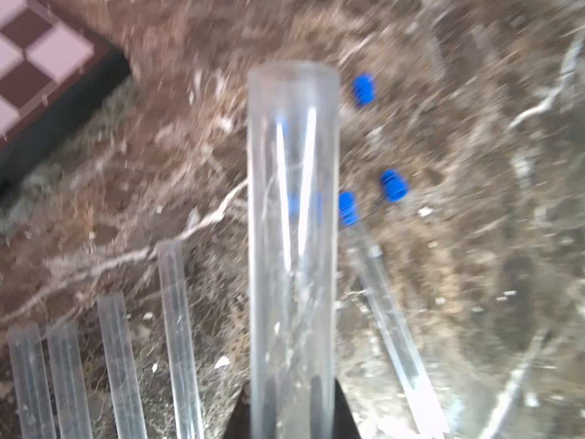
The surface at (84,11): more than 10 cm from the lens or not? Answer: Yes.
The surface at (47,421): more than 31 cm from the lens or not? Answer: No.
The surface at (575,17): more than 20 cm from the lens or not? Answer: Yes.
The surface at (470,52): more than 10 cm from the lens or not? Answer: Yes.
